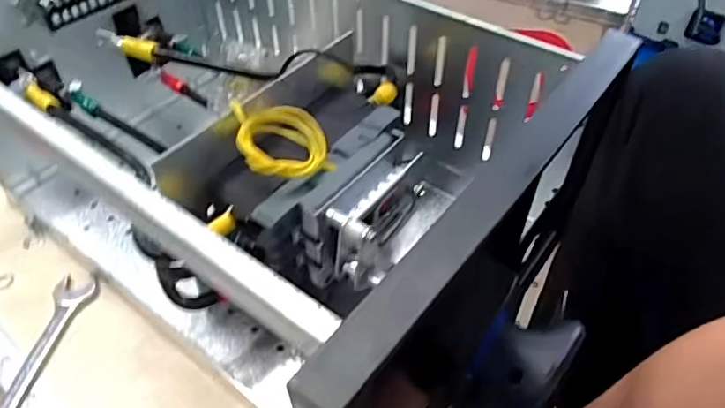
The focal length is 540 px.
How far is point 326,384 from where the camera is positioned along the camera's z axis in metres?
0.184

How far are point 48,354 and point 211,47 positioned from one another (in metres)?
0.346

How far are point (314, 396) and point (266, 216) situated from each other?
0.150 m

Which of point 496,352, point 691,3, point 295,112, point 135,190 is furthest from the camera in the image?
point 691,3

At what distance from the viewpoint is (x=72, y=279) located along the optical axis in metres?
0.430

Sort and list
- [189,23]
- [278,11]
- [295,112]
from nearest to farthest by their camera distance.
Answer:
[295,112] < [278,11] < [189,23]

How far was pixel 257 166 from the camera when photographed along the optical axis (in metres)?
0.314

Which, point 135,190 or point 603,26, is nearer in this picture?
point 135,190

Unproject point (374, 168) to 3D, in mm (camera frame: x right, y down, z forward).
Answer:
(8, -23, 344)

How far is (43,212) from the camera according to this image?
0.443 m

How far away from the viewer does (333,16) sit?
474 millimetres

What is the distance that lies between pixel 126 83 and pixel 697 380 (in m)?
0.590

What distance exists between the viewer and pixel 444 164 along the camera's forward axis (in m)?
0.466

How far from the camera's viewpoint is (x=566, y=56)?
338mm

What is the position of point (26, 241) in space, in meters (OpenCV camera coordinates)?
(-0.284, 0.032, 0.459)

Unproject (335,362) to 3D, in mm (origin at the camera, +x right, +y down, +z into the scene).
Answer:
(-9, 55, 189)

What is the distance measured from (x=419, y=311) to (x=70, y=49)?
503mm

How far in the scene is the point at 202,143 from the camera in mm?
334

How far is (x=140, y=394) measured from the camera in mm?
370

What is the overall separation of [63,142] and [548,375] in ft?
0.904

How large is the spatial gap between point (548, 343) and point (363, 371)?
138 mm

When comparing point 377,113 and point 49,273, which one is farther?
point 49,273

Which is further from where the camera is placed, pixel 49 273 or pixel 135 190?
pixel 49 273
